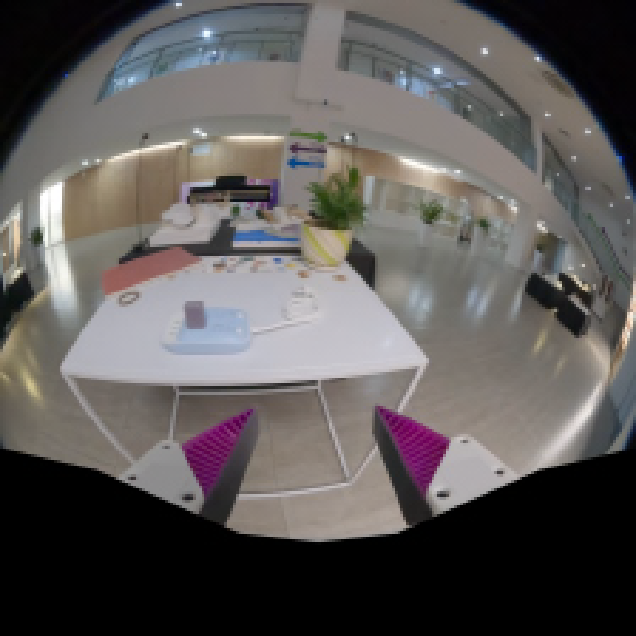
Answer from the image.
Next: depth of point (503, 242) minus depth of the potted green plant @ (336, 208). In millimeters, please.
5105
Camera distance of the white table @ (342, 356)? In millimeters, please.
468
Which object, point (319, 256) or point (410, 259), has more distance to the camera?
point (410, 259)
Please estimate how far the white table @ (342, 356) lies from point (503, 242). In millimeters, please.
8195
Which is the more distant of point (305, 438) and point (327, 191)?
point (305, 438)
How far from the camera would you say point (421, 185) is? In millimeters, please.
5267
